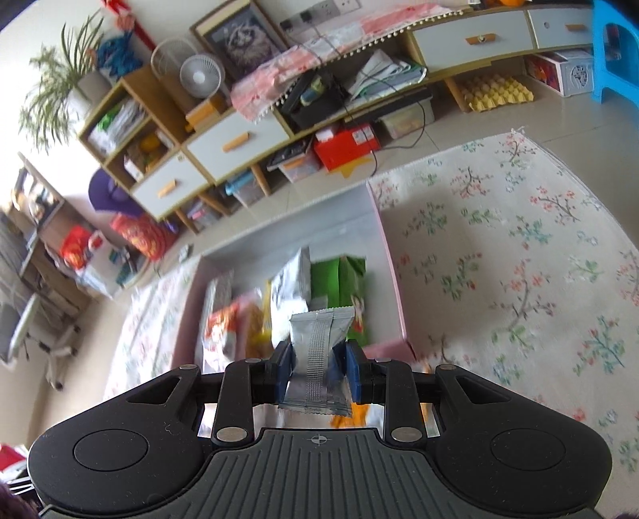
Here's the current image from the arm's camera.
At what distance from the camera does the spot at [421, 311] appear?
It's about 24 centimetres away.
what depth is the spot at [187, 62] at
I'd say 82 centimetres.
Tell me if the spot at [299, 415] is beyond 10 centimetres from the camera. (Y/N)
Y
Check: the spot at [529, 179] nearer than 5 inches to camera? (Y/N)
N
